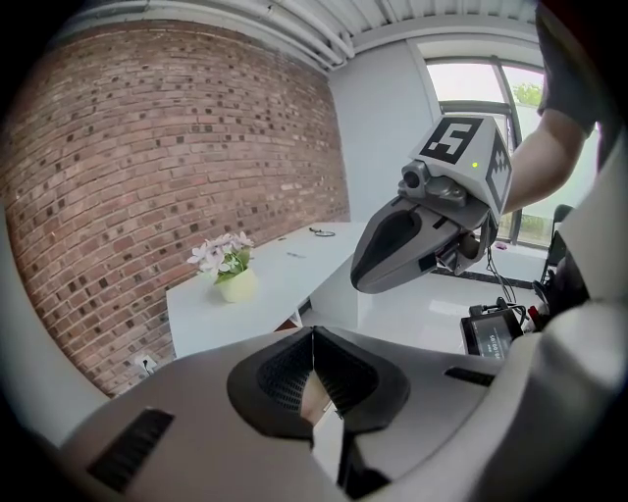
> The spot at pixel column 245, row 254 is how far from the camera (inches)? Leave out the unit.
18.3
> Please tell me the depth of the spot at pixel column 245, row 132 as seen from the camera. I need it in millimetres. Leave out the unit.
765
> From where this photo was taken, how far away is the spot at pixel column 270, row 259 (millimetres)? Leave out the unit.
721
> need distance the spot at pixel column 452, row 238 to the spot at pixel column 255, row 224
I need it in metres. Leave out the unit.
1.006
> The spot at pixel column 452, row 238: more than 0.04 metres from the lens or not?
yes
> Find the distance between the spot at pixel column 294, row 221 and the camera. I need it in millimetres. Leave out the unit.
1214
